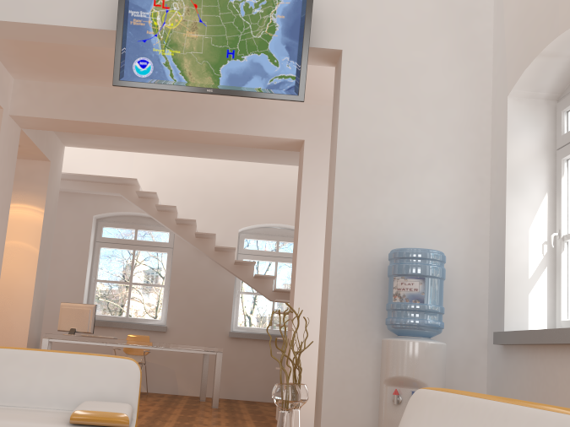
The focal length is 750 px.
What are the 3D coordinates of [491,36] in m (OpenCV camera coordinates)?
(1.53, -1.32, 5.71)

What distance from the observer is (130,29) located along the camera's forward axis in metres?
5.30

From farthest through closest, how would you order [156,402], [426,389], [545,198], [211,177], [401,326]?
[211,177] > [156,402] > [545,198] > [401,326] > [426,389]

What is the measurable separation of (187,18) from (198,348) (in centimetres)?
516

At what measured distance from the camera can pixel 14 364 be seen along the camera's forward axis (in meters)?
3.88

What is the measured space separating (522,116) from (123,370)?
3.20m

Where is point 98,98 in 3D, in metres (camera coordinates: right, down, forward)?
(-1.99, -1.23, 7.87)

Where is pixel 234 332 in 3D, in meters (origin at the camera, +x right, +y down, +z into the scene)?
(-0.77, 1.81, 11.38)

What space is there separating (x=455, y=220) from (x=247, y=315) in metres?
8.58

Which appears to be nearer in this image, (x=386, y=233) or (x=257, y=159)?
(x=386, y=233)

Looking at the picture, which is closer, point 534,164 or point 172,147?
point 534,164

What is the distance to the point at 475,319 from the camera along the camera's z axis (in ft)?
17.4

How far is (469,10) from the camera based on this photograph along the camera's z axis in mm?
5732

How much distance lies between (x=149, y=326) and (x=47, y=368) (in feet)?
24.5

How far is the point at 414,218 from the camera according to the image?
541 cm

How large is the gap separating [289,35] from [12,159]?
4.05 meters

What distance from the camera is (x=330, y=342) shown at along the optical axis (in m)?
5.20

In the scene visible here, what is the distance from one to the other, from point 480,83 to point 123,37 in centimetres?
264

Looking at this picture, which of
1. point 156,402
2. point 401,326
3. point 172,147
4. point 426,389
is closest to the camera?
point 426,389

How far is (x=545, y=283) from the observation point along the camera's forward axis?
5.09m

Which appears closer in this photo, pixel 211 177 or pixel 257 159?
pixel 257 159

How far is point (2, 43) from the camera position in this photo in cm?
687

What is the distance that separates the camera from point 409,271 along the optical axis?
491 cm
